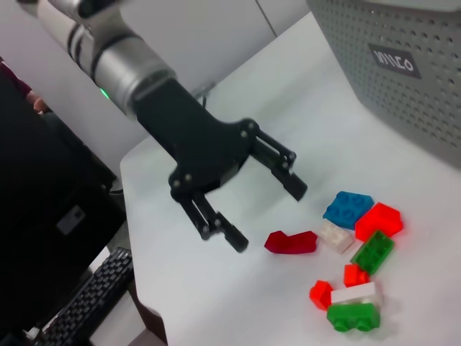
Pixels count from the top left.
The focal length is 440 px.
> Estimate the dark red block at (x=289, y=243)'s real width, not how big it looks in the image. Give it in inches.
About 0.7 in, judging by the image.
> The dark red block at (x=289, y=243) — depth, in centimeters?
I'd estimate 38.8 cm.
